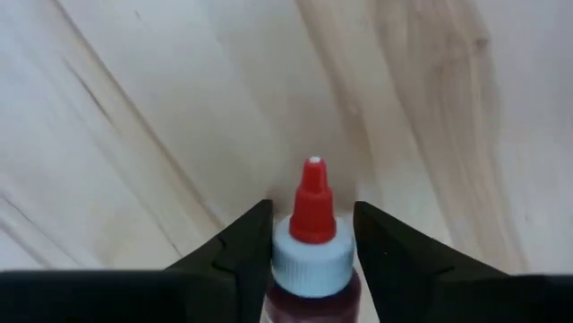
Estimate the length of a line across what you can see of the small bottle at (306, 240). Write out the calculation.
Physical span ≈ 2.5 cm
Endpoints: (273, 240), (353, 240)
Span in pixels = 353 − 273 = 80 px
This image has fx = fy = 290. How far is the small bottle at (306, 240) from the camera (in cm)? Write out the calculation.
Depth = focal length × physical span / span in pixels = 290 × 2.5 / 80 = 9.1 cm
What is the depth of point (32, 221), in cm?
11.3
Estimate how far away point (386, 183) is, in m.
0.115
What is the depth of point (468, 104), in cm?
10.4
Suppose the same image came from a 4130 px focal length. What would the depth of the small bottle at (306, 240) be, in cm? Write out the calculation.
Depth = focal length × physical span / span in pixels = 4130 × 2.5 / 80 = 129.1 cm
